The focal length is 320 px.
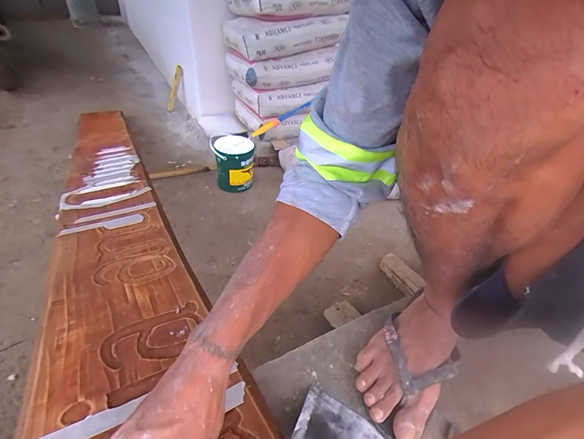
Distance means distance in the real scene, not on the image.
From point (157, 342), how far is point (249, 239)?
0.86 metres

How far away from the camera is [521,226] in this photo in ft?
0.66

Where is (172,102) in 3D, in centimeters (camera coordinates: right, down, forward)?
(-75.4, -73.4, 203.5)

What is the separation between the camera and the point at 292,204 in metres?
0.33

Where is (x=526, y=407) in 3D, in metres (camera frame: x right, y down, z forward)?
(0.130, 0.104, 0.179)

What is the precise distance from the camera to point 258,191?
1.50 metres

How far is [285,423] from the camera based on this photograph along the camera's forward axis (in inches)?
14.71

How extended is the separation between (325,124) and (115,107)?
6.819 ft

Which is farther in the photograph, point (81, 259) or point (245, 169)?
point (245, 169)

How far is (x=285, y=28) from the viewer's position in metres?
1.47

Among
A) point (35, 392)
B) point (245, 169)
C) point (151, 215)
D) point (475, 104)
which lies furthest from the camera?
point (245, 169)

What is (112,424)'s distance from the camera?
333 millimetres

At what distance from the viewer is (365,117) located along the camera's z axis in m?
0.28

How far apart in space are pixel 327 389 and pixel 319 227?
22.0 cm

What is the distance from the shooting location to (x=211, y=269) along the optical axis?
1.13m

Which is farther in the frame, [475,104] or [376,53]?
[376,53]

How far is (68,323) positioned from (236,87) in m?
1.51

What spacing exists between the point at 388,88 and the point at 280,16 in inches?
56.35

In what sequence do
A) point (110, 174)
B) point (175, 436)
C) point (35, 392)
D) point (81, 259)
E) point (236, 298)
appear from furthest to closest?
point (110, 174) > point (81, 259) > point (35, 392) > point (236, 298) > point (175, 436)

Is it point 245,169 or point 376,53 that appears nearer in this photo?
point 376,53

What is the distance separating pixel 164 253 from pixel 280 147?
4.088 ft

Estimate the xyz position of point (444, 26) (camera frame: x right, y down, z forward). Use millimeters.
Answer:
(71, -91, 152)

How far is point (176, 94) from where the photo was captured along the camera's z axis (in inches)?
80.60
